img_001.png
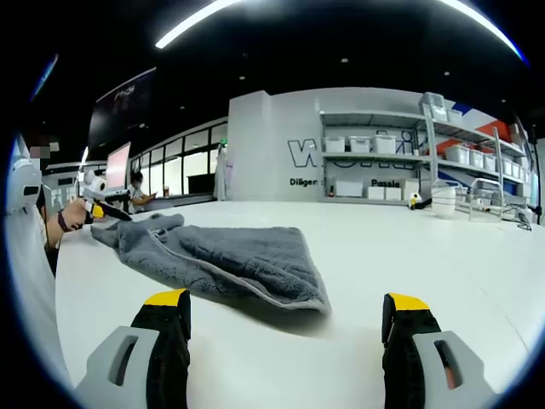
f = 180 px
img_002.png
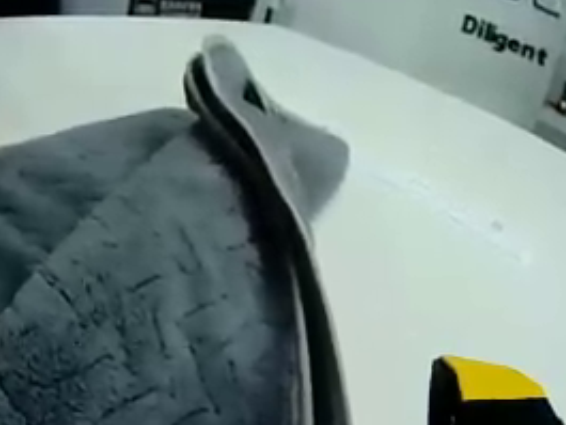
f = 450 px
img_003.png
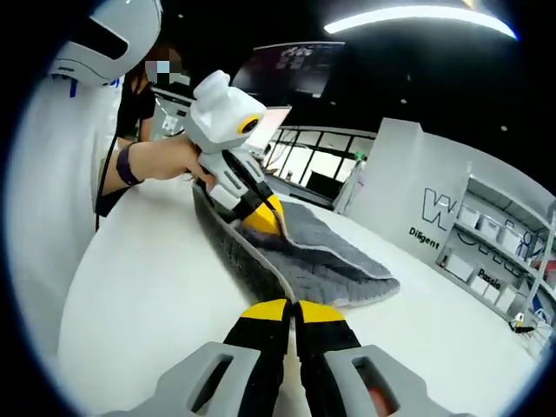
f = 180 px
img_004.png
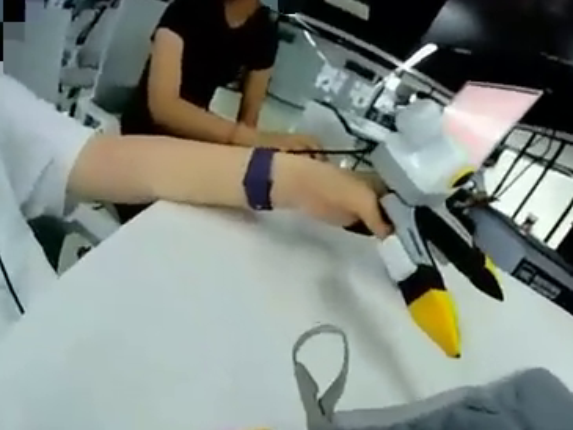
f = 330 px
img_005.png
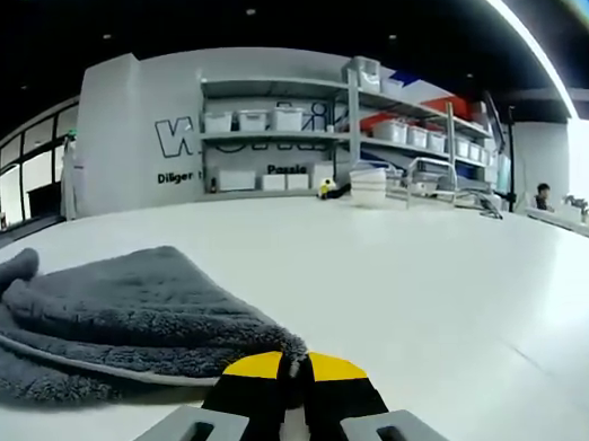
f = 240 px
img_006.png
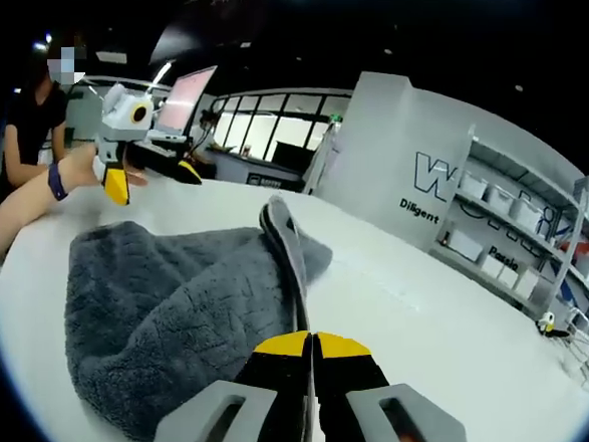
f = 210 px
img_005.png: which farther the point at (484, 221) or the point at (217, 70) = the point at (217, 70)
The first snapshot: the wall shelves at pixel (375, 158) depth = 202 centimeters
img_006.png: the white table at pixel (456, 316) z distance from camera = 30 centimeters
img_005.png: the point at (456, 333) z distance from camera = 13 centimeters
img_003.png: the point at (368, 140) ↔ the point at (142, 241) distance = 419 centimeters
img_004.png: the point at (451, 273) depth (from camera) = 47 centimeters
